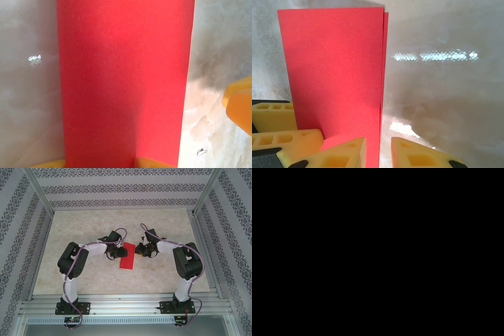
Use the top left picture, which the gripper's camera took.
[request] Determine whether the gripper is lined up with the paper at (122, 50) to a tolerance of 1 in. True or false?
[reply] False
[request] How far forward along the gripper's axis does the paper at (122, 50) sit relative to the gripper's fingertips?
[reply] 9 mm
